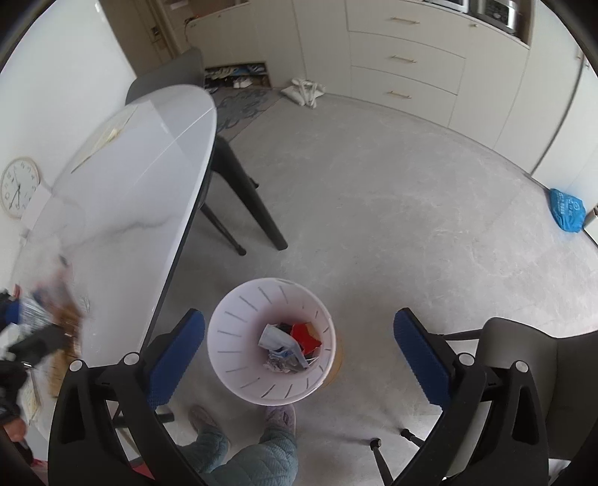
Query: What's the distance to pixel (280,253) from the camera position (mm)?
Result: 1063 millimeters
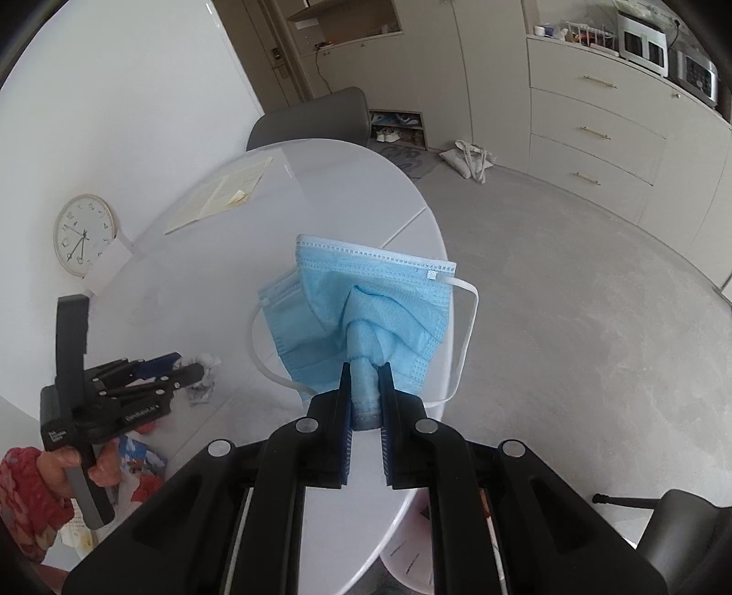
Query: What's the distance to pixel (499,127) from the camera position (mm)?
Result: 1324 millimeters
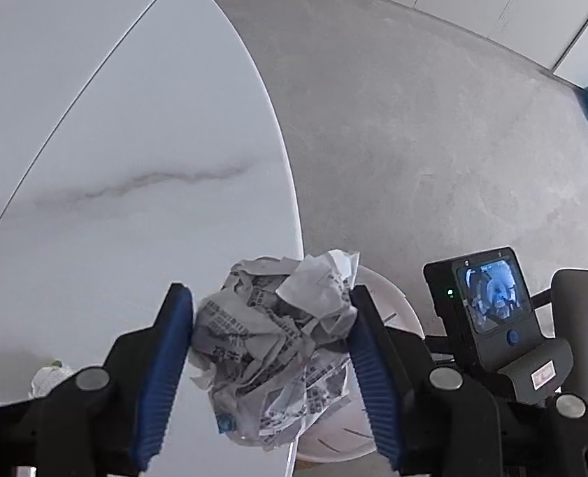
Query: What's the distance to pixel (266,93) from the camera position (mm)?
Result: 355 millimeters
